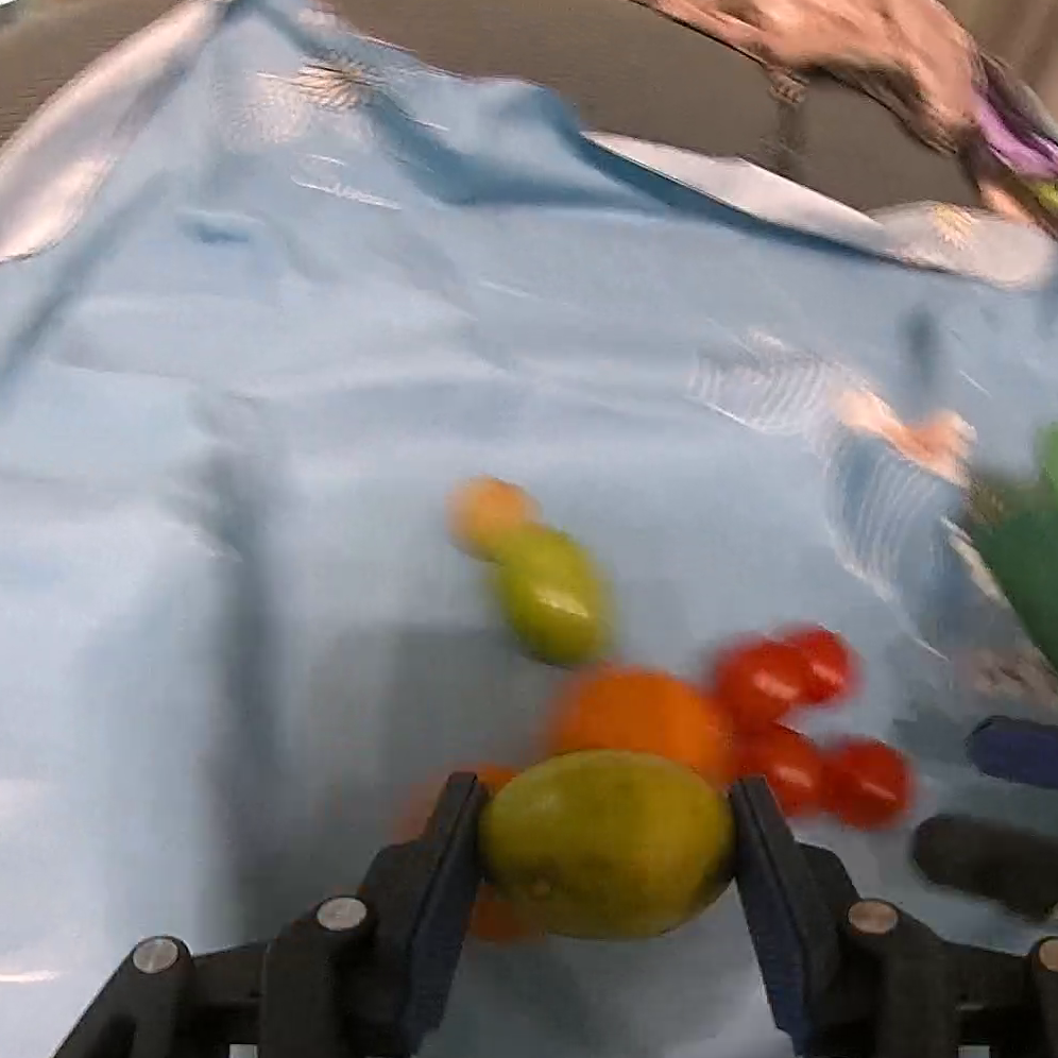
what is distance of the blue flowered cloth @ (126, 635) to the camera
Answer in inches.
Depth: 5.6 inches.

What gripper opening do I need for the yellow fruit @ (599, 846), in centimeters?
4.3 centimeters or so.

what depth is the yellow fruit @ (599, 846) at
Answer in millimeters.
100 millimeters.

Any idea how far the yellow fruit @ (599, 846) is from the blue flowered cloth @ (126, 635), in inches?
Somewhere around 5.6 inches.

